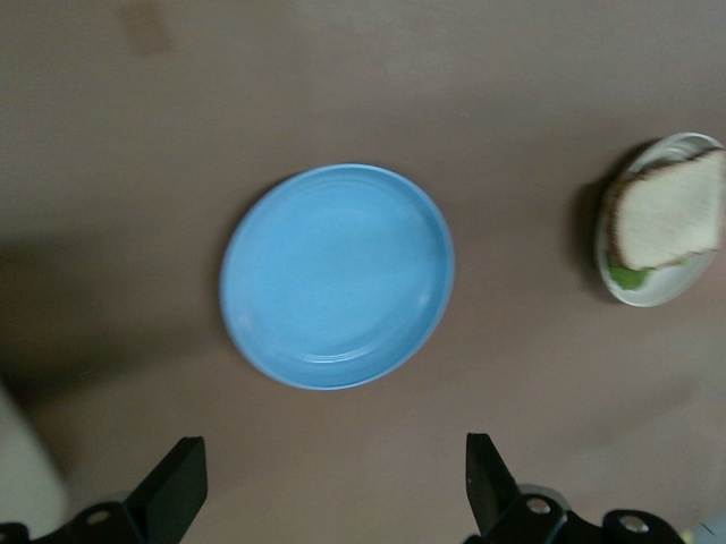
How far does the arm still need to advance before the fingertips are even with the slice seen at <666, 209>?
I'd say 28.8 centimetres.
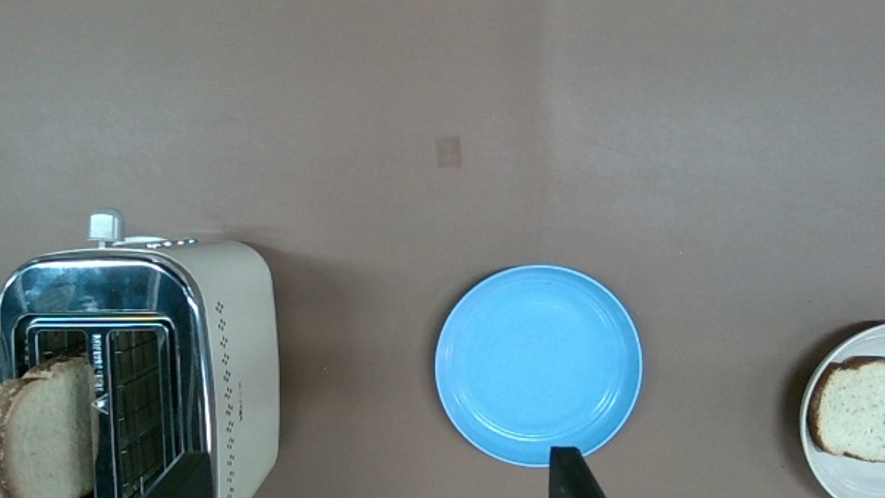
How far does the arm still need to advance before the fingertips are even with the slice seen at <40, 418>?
I'd say 21.1 centimetres.
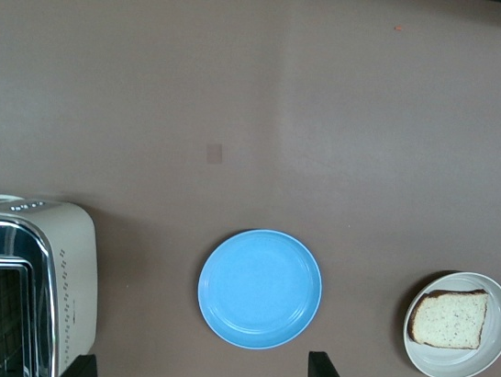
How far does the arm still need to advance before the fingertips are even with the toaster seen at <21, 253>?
I'd say 20.7 centimetres.
